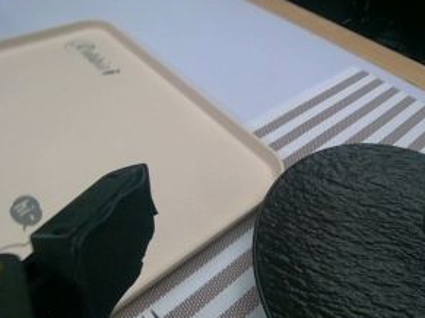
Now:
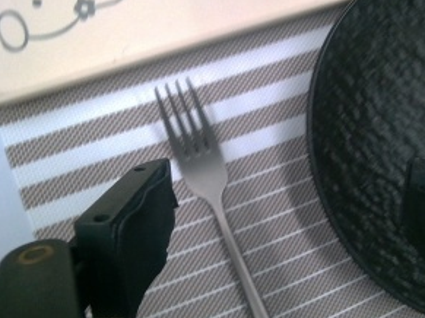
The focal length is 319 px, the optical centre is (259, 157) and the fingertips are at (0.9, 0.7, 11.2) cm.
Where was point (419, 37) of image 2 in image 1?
[321, 208]
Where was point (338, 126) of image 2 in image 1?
[291, 298]
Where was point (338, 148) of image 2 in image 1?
out of view
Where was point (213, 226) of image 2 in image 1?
out of view
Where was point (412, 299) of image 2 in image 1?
out of view
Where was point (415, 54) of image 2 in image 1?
[324, 221]
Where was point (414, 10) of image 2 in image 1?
[307, 194]
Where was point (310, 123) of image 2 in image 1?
[266, 306]
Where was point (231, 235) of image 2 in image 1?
out of view
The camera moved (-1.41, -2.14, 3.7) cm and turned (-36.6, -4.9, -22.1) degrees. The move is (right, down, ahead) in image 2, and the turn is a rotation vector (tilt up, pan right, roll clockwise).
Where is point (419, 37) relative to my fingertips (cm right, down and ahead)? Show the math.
In image 1: (321, 208)
Lens distortion: small
Without the rotation = (321, 208) rotated by (36.6, 4.9, 22.1) degrees = (373, 25)
Shift in x = 373 - 419 = -46 px
Pixels from centre = 373 - 259 = 114 px
Depth = (focal length · move right - pixels from centre · move ahead) / shift = (319 · (-1.41) - 114 · 3.7) / (-46) = (-449.79 - 421.8) / (-46) = -871.59 / (-46) = 18.9 cm
Right of the camera ≈ 9.6 cm
Down from the camera ≈ -7.2 cm
Offset = (right, down, depth) - fingertips = (9.6, -7.2, 18.9) - (0.9, 0.7, 11.2) = (8.7, -7.9, 7.7) cm
Would closing now pinch that exact spot? no
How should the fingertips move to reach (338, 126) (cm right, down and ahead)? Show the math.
In image 1: (291, 298)
Lens distortion: small
Without the rotation = (291, 298) rotated by (36.6, 4.9, 22.1) degrees = (302, 97)
Shift in x = 302 - 338 = -36 px
Pixels from centre = 302 - 259 = 43 px
Depth = (focal length · move right - pixels from centre · move ahead) / shift = (319 · (-1.41) - 43 · 3.7) / (-36) = (-449.79 - 159.1) / (-36) = -608.89 / (-36) = 16.9 cm
Right of the camera = (x - centre x) · depth / focal length = (338 - 259) · 16.9 / 319 = 4.2 cm
Down from the camera = (y - centre y) · depth / focal length = (126 - 157) · 16.9 / 319 = -1.6 cm
Offset = (right, down, depth) - fingertips = (4.2, -1.6, 16.9) - (0.9, 0.7, 11.2) = (3.3, -2.3, 5.7) cm
Would closing now pinch that exact spot? no
